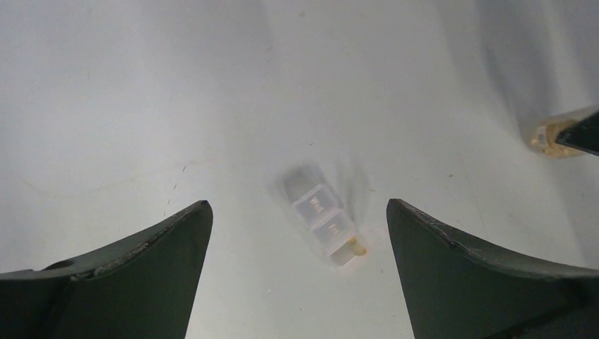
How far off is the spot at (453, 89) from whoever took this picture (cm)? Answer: about 36.7 cm
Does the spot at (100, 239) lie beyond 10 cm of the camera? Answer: yes
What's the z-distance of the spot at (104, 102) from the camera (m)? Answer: about 0.289 m
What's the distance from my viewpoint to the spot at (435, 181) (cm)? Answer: about 34.3 cm
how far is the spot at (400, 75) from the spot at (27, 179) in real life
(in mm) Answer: about 388 mm
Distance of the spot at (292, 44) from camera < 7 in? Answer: no
